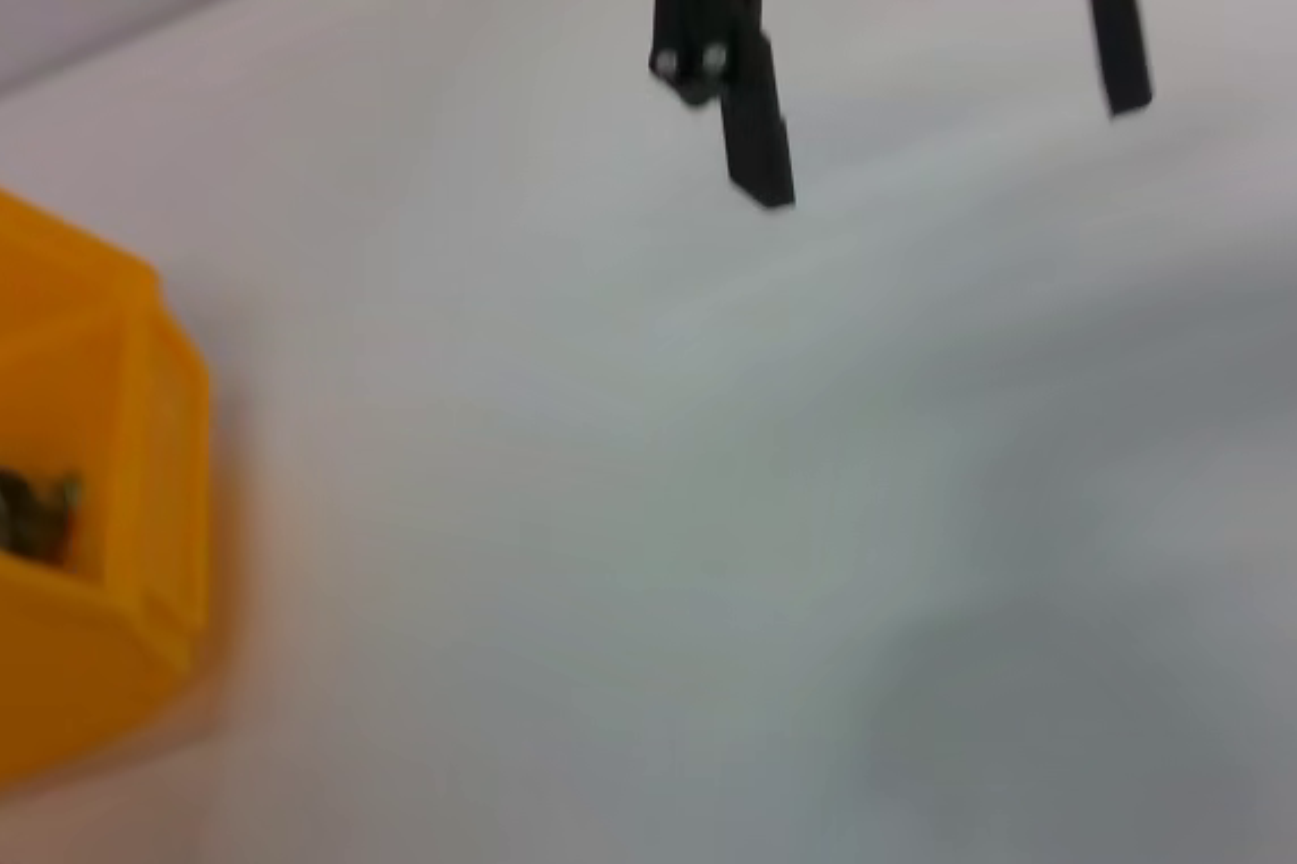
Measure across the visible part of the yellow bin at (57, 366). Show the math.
Real span ≈ 15.6 cm
Edges: (63, 225), (63, 760)
Span in the image = 760 - 225 = 535 px
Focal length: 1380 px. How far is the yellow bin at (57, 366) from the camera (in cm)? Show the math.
Depth = focal length * real span / span in the image = 1380 * 15.6 / 535 = 40.2 cm
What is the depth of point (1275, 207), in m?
0.368
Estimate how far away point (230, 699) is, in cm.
37.5
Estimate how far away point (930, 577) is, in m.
0.333
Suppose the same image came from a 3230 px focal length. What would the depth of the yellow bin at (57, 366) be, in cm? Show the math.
Depth = focal length * real span / span in the image = 3230 * 15.6 / 535 = 94.2 cm
